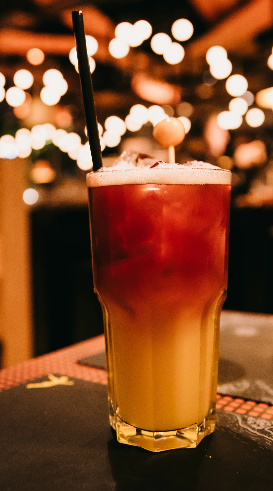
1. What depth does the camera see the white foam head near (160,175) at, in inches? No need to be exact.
About 13 inches
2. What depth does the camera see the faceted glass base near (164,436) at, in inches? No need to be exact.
About 13 inches
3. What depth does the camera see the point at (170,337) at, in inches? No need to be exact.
About 14 inches
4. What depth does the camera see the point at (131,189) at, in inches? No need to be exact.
About 14 inches
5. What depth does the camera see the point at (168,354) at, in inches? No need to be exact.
About 14 inches
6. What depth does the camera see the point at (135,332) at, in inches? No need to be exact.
About 14 inches
